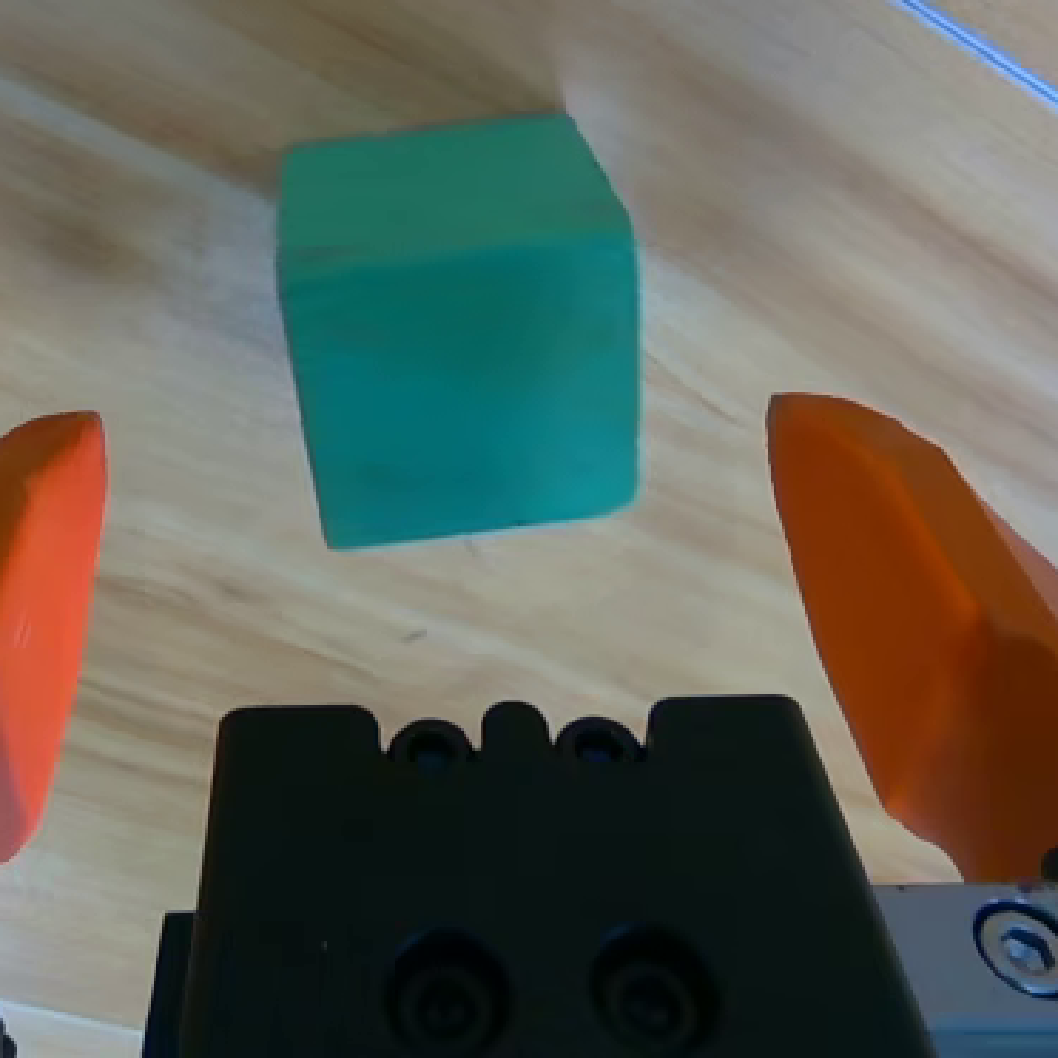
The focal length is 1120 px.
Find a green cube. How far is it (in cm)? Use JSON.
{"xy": [459, 263], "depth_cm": 12.3}
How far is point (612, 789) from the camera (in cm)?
7.3
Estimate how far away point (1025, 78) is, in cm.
15.6
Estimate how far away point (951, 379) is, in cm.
18.3
